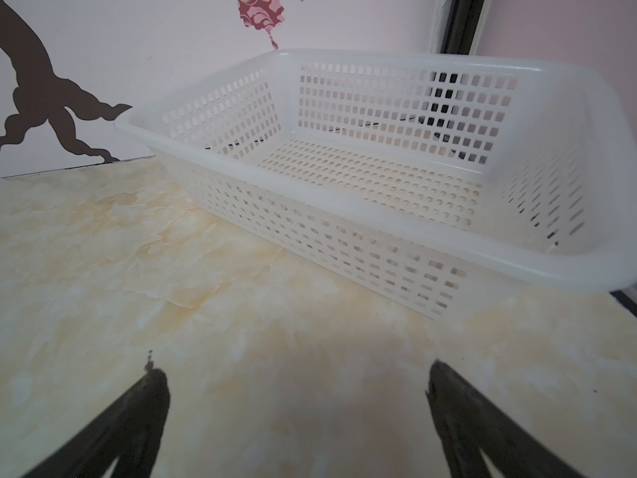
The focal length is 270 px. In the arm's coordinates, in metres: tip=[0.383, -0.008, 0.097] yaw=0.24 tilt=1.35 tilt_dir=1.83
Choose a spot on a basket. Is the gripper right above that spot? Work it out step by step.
Basket: at (340, 248)
Going straight down, the gripper lands at: (311, 451)
Offset right in the image ≈ 0.028 m
Offset up in the image ≈ 0.094 m
Image right, in the arm's axes = (cos(yaw), sin(yaw)) = (cos(0.24), sin(0.24)) = (0.971, 0.238)
Image up, in the arm's axes = (-sin(yaw), cos(yaw)) = (-0.238, 0.971)
Move = offset right × image right + offset up × image up = 0.028 × (0.971, 0.238) + 0.094 × (-0.238, 0.971) = (0.005, 0.098) m
Target = tip + move = (0.383, -0.008) + (0.005, 0.098) = (0.388, 0.090) m
Length of the move = √(0.005² + 0.098²) = 0.098 m
Lined up (within 0.02 m)? 0.098 ≥ 0.02, so no
